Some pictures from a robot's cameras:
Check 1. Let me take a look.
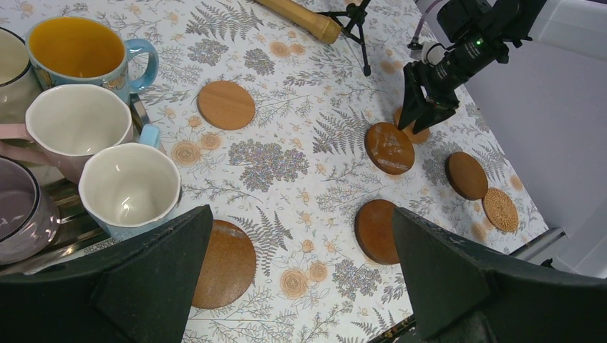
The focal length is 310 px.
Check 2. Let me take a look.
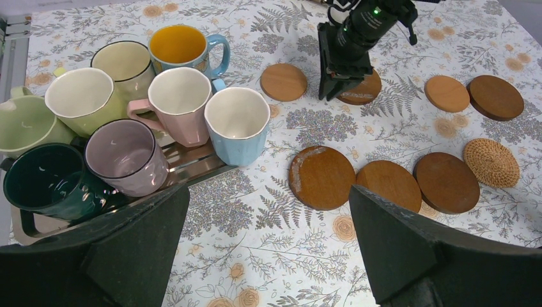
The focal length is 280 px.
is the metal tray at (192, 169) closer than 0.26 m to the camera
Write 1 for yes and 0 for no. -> 0
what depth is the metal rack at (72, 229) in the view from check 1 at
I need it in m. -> 0.348 m.
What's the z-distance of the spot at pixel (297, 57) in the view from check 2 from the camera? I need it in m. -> 0.569 m.
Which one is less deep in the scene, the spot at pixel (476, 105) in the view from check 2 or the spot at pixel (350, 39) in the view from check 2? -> The spot at pixel (350, 39) in the view from check 2.
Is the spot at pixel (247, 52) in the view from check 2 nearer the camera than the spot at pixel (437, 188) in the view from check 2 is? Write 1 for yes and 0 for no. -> 0
